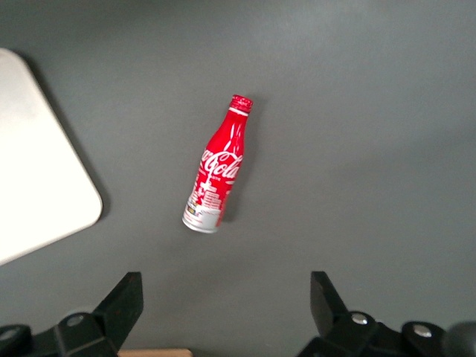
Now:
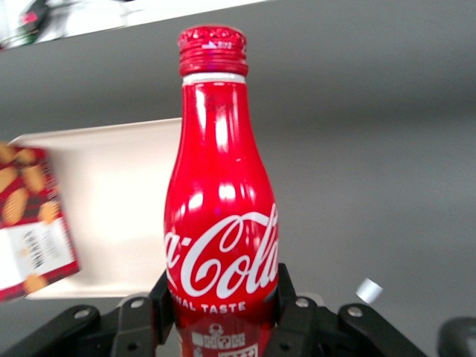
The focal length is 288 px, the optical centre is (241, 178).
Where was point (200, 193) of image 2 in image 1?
moved
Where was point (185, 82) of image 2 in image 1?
moved
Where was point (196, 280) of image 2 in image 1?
moved
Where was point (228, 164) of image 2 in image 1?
moved
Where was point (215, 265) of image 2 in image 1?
moved
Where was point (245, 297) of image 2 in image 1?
moved
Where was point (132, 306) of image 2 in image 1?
on the gripper
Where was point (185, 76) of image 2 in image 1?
moved
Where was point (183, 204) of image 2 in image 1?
moved
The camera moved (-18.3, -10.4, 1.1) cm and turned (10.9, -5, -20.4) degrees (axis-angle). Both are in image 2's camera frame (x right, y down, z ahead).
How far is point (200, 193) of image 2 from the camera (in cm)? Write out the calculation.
Same point in image 1: it moved, so can't triangulate
Depth: about 10.3 cm
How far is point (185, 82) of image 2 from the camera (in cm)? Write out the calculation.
Same point in image 1: it moved, so can't triangulate
Depth: about 10.8 cm
